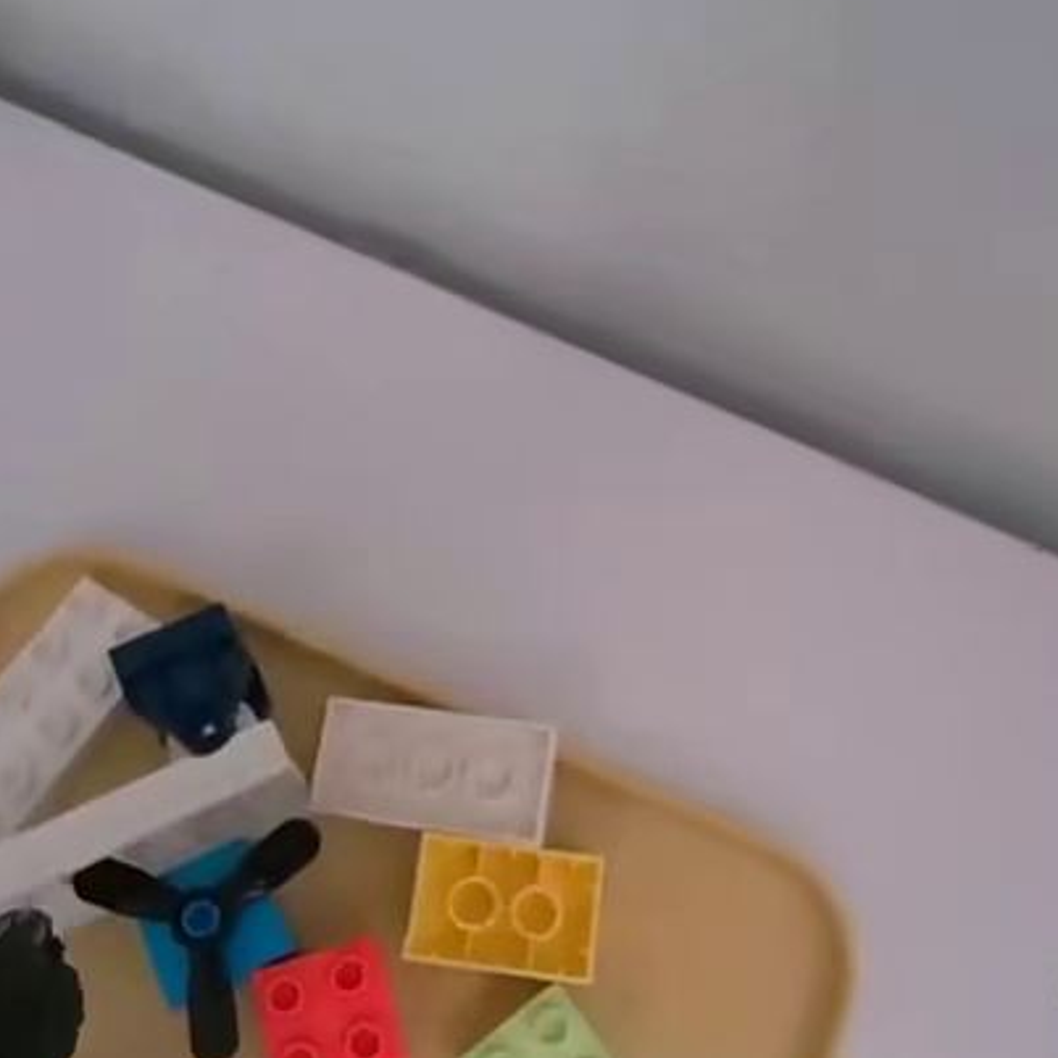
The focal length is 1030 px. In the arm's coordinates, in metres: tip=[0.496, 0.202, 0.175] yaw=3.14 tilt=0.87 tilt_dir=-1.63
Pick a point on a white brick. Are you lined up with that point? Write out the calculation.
White brick: pixel (438, 769)
Spot straight below the gripper: (514, 1020)
Offset right in the picture ≈ -0.022 m
Offset up in the picture ≈ 0.064 m
Picture right, in the arm's axes = (cos(yaw), sin(yaw)) = (cos(3.14), sin(3.14)) = (-1.000, 0.002)
Picture up, in the arm's axes = (-sin(yaw), cos(yaw)) = (-0.002, -1.000)
Move = offset right × picture right + offset up × picture up = -0.022 × (-1.000, 0.002) + 0.064 × (-0.002, -1.000) = (0.022, -0.064) m
Target = tip + move = (0.496, 0.202) + (0.022, -0.064) = (0.518, 0.138) m
Length of the move = √(0.022² + (-0.064)²) = 0.068 m
Lined up (within 0.02 m)? 0.068 ≥ 0.02, so no
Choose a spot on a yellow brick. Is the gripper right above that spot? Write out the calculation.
Yellow brick: pixel (509, 906)
Spot straight below the gripper: (514, 1020)
Offset right in the picture ≈ -0.002 m
Offset up in the picture ≈ 0.028 m
Picture right, in the arm's axes = (cos(yaw), sin(yaw)) = (cos(3.14), sin(3.14)) = (-1.000, 0.002)
Picture up, in the arm's axes = (-sin(yaw), cos(yaw)) = (-0.002, -1.000)
Move = offset right × picture right + offset up × picture up = -0.002 × (-1.000, 0.002) + 0.028 × (-0.002, -1.000) = (0.002, -0.028) m
Target = tip + move = (0.496, 0.202) + (0.002, -0.028) = (0.498, 0.174) m
Length of the move = √(0.002² + (-0.028)²) = 0.028 m
Lined up (within 0.02 m)? 0.028 ≥ 0.02, so no
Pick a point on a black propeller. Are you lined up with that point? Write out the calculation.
Black propeller: pixel (206, 906)
Spot straight below the gripper: (514, 1020)
Offset right in the picture ≈ -0.078 m
Offset up in the picture ≈ 0.027 m
Picture right, in the arm's axes = (cos(yaw), sin(yaw)) = (cos(3.14), sin(3.14)) = (-1.000, 0.002)
Picture up, in the arm's axes = (-sin(yaw), cos(yaw)) = (-0.002, -1.000)
Move = offset right × picture right + offset up × picture up = -0.078 × (-1.000, 0.002) + 0.027 × (-0.002, -1.000) = (0.078, -0.027) m
Target = tip + move = (0.496, 0.202) + (0.078, -0.027) = (0.574, 0.175) m
Length of the move = √(0.078² + (-0.027)²) = 0.083 m
Lined up (within 0.02 m)? 0.083 ≥ 0.02, so no
